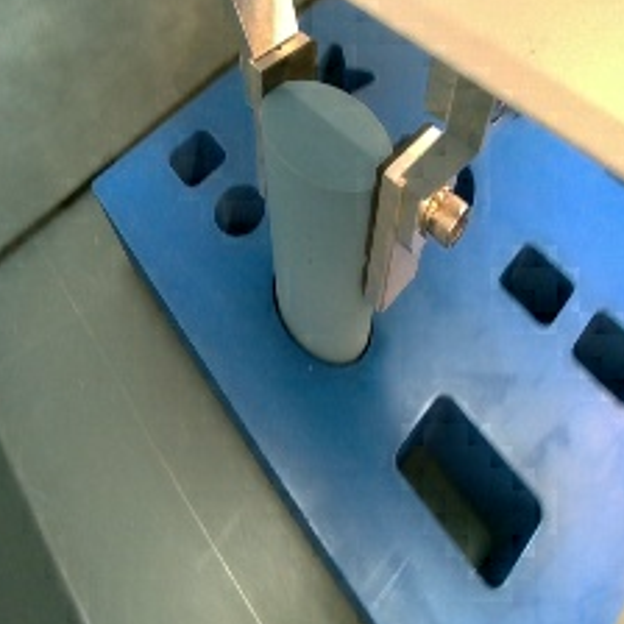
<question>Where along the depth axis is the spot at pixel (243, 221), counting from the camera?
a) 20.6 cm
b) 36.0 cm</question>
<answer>a)</answer>
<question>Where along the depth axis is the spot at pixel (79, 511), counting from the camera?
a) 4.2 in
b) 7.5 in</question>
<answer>b)</answer>
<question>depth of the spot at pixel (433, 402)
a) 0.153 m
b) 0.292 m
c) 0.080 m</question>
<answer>a)</answer>
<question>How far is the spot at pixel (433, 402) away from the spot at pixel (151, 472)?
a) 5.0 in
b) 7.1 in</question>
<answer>a)</answer>
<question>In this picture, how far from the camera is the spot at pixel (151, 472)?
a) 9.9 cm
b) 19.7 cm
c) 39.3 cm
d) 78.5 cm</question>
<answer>b)</answer>
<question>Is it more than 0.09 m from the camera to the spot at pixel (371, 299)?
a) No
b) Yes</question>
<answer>b)</answer>
